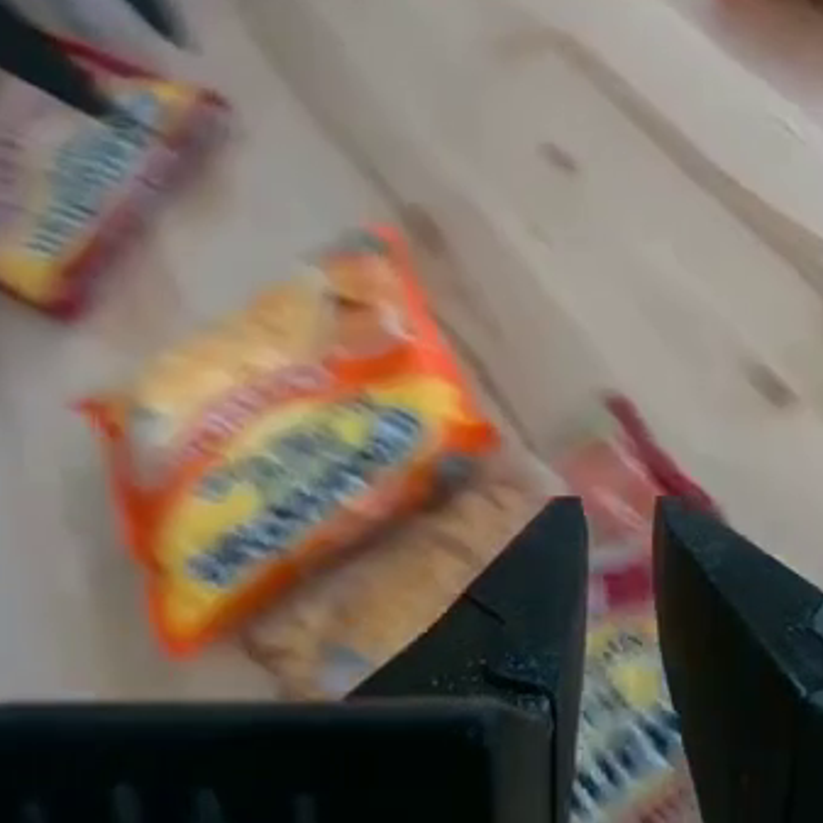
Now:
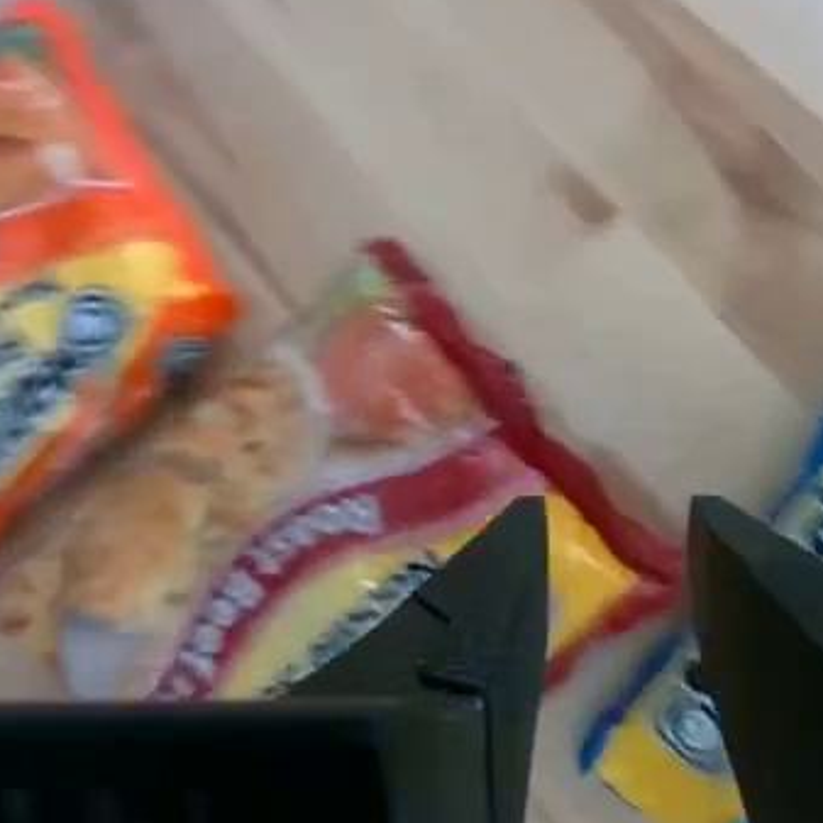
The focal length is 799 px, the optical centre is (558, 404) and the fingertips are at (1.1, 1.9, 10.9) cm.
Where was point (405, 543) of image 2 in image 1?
[618, 618]
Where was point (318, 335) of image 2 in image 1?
[564, 456]
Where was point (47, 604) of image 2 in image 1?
[317, 641]
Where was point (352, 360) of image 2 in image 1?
[589, 475]
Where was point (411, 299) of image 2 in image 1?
[634, 439]
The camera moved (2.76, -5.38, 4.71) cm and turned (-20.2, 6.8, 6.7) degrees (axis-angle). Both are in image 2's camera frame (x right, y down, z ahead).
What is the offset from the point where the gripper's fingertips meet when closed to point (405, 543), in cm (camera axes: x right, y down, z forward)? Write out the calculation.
Match in image 1: (618, 618)
Lens distortion: small
Corrected for the turn = (618, 618) rotated by (20.2, -6.8, -6.7) degrees = (529, 329)
Disparity in y = 329 - 543 = -214 px
Pixels from centre = 329 - 404 = -75 px
Depth = (focal length * move down - pixels from centre * move ahead) / disparity = (799 * (-5.38) - (-75) * 4.71) / (-214) = (-4298.62 - (-353.25)) / (-214) = -3945.37 / (-214) = 18.4 cm
Right of the camera = (x - centre x) * depth / focal length = (405 - 558) * 18.4 / 799 = -3.5 cm
Down from the camera = (y - centre y) * depth / focal length = (543 - 404) * 18.4 / 799 = 3.2 cm
Offset = (right, down, depth) - fingertips = (-3.5, 3.2, 18.4) - (1.1, 1.9, 10.9) = (-4.6, 1.3, 7.5) cm
Between the fingers? no
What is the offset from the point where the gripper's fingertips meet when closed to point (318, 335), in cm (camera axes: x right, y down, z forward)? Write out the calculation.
Match in image 1: (564, 456)
Lens distortion: small
Corrected for the turn = (564, 456) rotated by (20.2, -6.8, -6.7) degrees = (455, 172)
Disparity in y = 172 - 335 = -163 px
Pixels from centre = 172 - 404 = -232 px
Depth = (focal length * move down - pixels from centre * move ahead) / disparity = (799 * (-5.38) - (-232) * 4.71) / (-163) = (-4298.62 - (-1092.72)) / (-163) = -3205.9 / (-163) = 19.7 cm
Right of the camera = (x - centre x) * depth / focal length = (318 - 558) * 19.7 / 799 = -5.9 cm
Down from the camera = (y - centre y) * depth / focal length = (335 - 404) * 19.7 / 799 = -1.7 cm
Offset = (right, down, depth) - fingertips = (-5.9, -1.7, 19.7) - (1.1, 1.9, 10.9) = (-7.0, -3.6, 8.8) cm
Between the fingers? no
